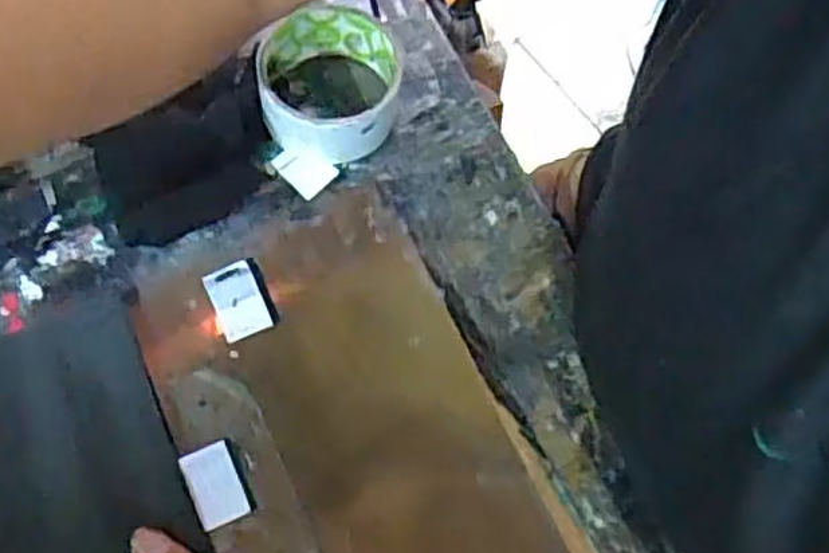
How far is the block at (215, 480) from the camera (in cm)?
44.3
